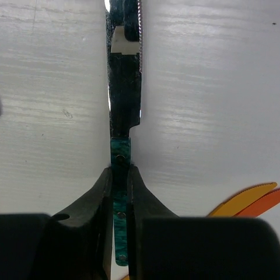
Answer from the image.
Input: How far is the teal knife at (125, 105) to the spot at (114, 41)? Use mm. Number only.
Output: 32
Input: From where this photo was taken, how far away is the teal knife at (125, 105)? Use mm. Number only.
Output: 122
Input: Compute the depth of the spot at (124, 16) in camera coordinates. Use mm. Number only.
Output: 103
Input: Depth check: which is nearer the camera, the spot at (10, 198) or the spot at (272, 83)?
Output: spot at (272, 83)
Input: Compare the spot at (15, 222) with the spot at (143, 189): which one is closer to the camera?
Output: spot at (15, 222)
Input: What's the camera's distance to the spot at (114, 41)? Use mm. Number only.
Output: 107
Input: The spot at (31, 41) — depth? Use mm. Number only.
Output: 111
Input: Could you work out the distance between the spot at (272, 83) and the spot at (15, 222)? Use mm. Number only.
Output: 140
